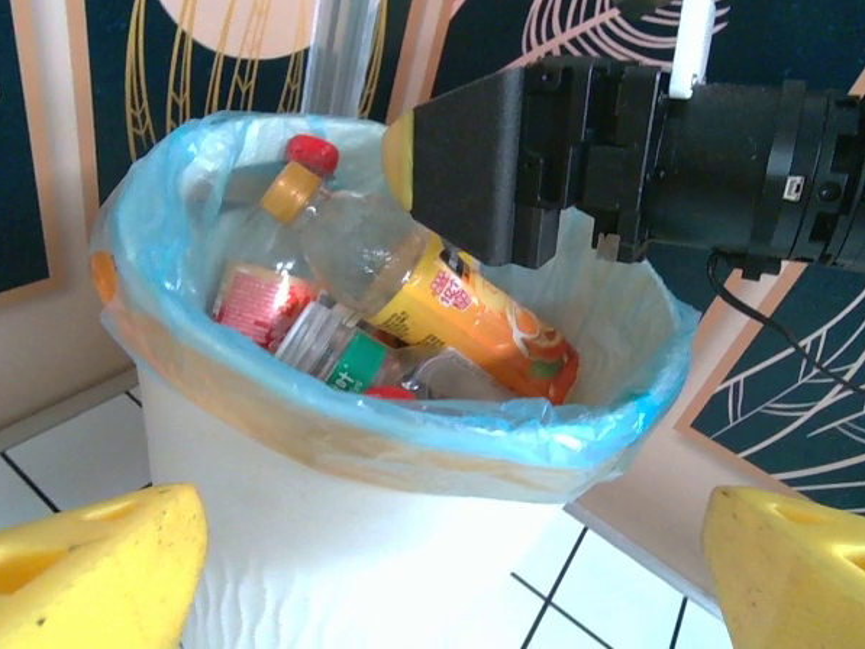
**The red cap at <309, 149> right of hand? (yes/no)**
no

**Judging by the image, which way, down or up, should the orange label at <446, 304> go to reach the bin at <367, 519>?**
down

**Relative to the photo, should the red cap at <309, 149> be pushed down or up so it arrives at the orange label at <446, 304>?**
down

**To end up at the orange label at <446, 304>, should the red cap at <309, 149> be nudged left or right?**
right

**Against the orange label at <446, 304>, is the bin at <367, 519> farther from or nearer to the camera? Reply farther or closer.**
closer

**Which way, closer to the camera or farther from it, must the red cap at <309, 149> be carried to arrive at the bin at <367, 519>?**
closer

